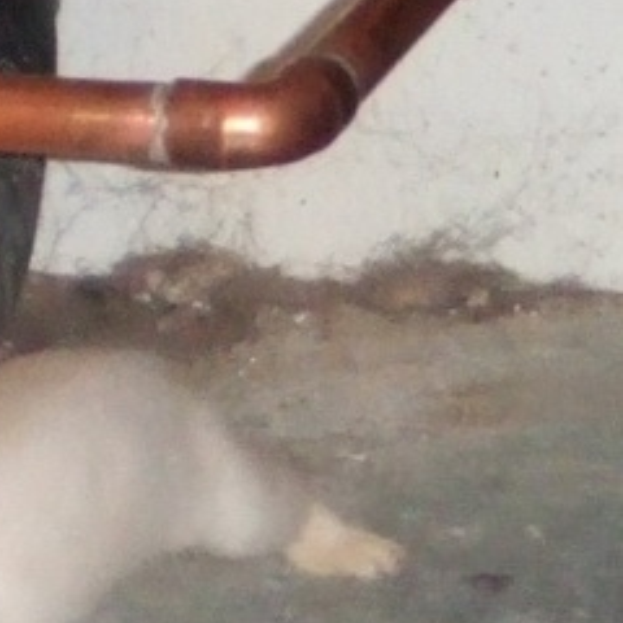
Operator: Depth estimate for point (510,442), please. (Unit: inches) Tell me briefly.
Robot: Point (510,442) sits 35.3 inches from the camera.
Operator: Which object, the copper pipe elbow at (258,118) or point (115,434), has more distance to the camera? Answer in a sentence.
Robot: Of the copper pipe elbow at (258,118) and point (115,434), the one with the larger depth is point (115,434).
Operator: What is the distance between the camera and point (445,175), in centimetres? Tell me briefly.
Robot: Point (445,175) appears at a camera distance of 97.7 centimetres.
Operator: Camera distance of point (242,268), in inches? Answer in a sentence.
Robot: The estimated depth of point (242,268) from the camera is 39.4 inches.
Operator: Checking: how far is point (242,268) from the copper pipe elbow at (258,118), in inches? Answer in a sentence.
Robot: Point (242,268) and the copper pipe elbow at (258,118) are 13.6 inches apart.
